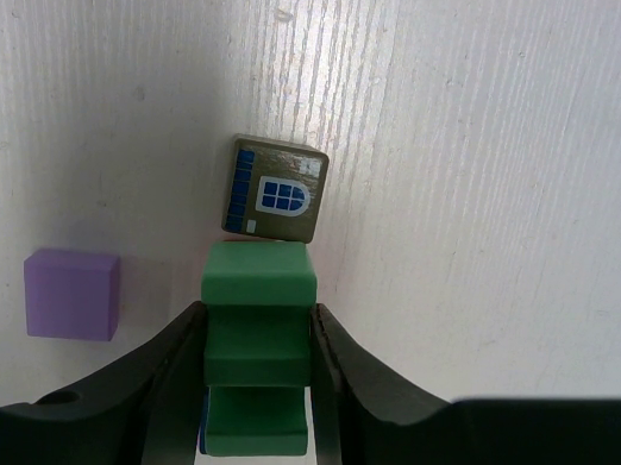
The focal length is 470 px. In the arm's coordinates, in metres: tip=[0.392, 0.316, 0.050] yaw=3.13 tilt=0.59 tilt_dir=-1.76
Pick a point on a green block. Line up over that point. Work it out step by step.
Green block: at (251, 421)
Going straight down, the gripper lands at: (260, 314)
Error right in the image ≈ -0.004 m
Error up in the image ≈ -0.023 m
Image right, in the arm's axes = (cos(yaw), sin(yaw)) = (cos(3.13), sin(3.13)) = (-1.000, 0.012)
Image up, in the arm's axes = (-sin(yaw), cos(yaw)) = (-0.012, -1.000)
Move = error right × image right + error up × image up = -0.004 × (-1.000, 0.012) + (-0.023) × (-0.012, -1.000) = (0.004, 0.023) m
Goal = tip + move = (0.392, 0.316) + (0.004, 0.023) = (0.396, 0.339) m
Length of the move = √(0.004² + 0.023²) = 0.023 m
Already lined up (within 0.02 m)? 0.023 ≥ 0.02, so no
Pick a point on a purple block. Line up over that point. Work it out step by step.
Purple block: at (71, 286)
Going straight down, the gripper lands at: (260, 314)
Error right in the image ≈ -0.064 m
Error up in the image ≈ 0.003 m
Image right, in the arm's axes = (cos(yaw), sin(yaw)) = (cos(3.13), sin(3.13)) = (-1.000, 0.012)
Image up, in the arm's axes = (-sin(yaw), cos(yaw)) = (-0.012, -1.000)
Move = error right × image right + error up × image up = -0.064 × (-1.000, 0.012) + 0.003 × (-0.012, -1.000) = (0.064, -0.004) m
Goal = tip + move = (0.392, 0.316) + (0.064, -0.004) = (0.456, 0.312) m
Length of the move = √(0.064² + (-0.004)²) = 0.064 m
Already lined up (within 0.02 m)? 0.064 ≥ 0.02, so no
